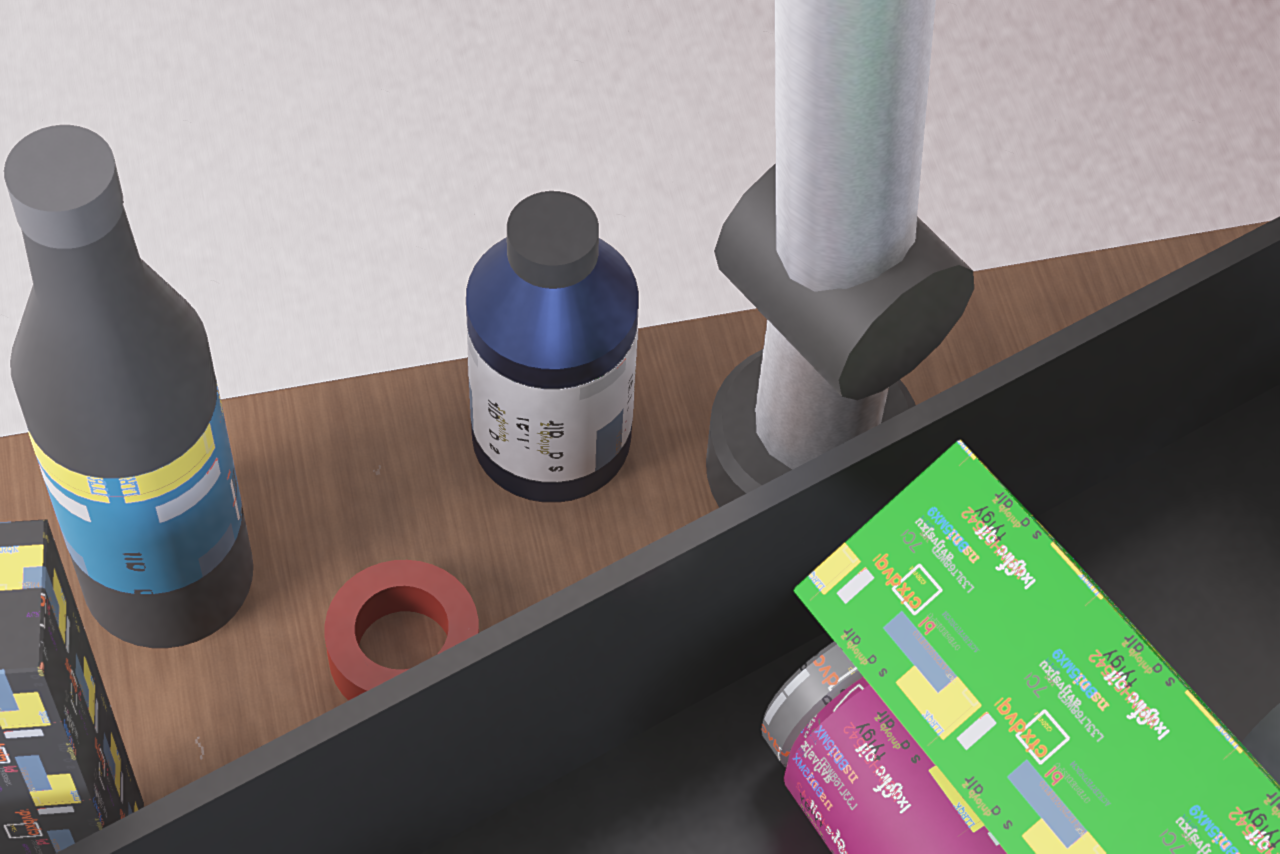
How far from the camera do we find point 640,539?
88.8cm

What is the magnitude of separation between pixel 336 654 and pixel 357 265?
105.4cm

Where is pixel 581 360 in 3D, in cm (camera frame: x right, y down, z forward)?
(-1.9, -2.2, 82.0)

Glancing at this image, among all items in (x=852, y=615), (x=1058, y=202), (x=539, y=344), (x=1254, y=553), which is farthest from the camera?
(x=1058, y=202)

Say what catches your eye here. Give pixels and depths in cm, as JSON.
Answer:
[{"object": "bottle", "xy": [122, 405], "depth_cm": 73.5}]

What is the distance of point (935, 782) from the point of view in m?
0.76

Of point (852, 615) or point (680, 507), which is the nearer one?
point (852, 615)

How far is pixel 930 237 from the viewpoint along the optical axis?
77.7 centimetres

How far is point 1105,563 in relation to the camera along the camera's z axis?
2.904ft

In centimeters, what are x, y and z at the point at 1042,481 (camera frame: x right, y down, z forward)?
(14.1, 1.9, 87.0)

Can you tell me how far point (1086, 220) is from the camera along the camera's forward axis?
191.3cm

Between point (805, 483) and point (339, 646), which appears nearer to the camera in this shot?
point (805, 483)

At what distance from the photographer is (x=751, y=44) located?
78.54 inches

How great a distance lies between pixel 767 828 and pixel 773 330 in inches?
6.53

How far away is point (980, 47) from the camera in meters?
2.00

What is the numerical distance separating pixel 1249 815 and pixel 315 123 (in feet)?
4.68

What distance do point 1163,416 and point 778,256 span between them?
0.19 m

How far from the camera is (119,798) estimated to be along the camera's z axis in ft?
2.53
